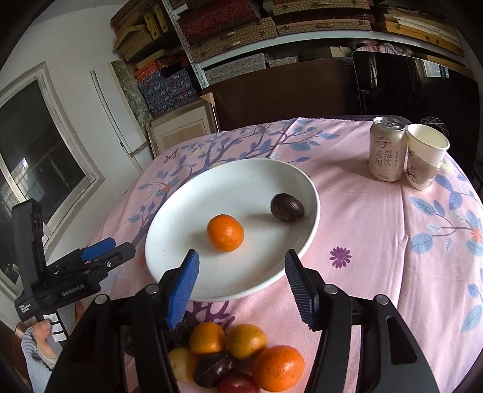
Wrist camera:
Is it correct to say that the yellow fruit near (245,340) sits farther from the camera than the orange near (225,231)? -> No
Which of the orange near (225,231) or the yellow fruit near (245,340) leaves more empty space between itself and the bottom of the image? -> The orange
